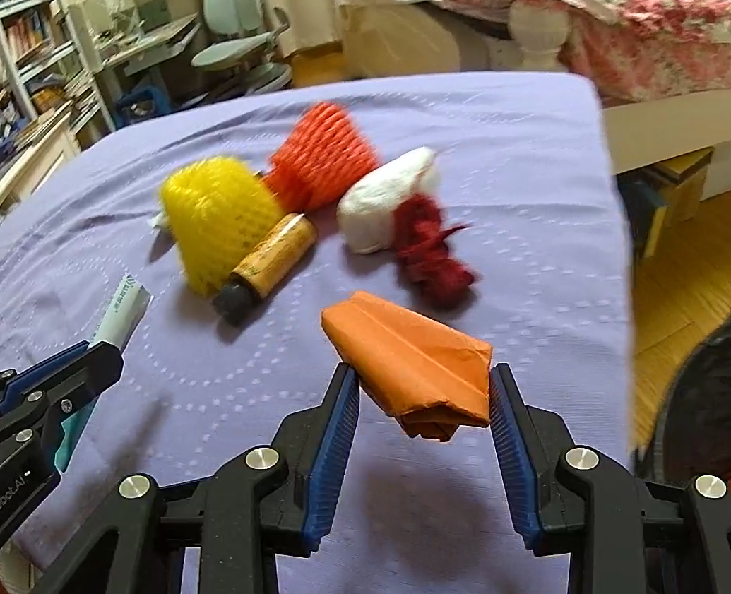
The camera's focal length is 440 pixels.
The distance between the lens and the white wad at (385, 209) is 22.2 cm.
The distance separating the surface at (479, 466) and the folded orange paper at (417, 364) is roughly 6.1 cm.
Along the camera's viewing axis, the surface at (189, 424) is 19.3 cm out.
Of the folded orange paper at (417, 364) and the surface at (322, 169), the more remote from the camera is the surface at (322, 169).
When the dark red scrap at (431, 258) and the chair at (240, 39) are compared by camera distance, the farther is the chair.
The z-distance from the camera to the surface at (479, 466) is 14.6 cm.
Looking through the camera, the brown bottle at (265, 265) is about 22.9 cm away.
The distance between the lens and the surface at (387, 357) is 11.4 cm.
